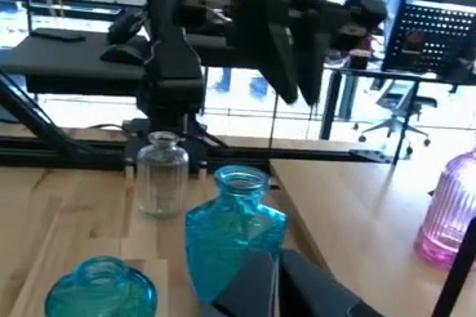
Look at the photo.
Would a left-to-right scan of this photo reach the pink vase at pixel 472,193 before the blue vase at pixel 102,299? no
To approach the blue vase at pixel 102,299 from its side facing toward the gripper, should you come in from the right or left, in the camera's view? right
